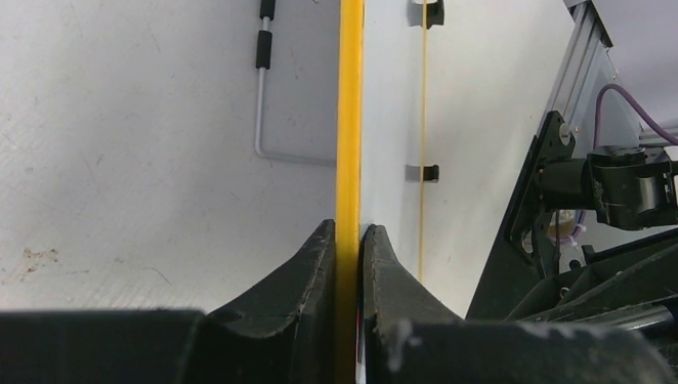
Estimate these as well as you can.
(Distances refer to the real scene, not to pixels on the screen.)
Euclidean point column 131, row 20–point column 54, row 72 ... 5.3 centimeters
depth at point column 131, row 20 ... 27.2 centimeters
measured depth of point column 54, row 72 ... 24.9 centimeters
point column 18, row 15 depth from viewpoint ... 24.0 centimeters
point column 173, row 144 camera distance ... 28.6 centimeters
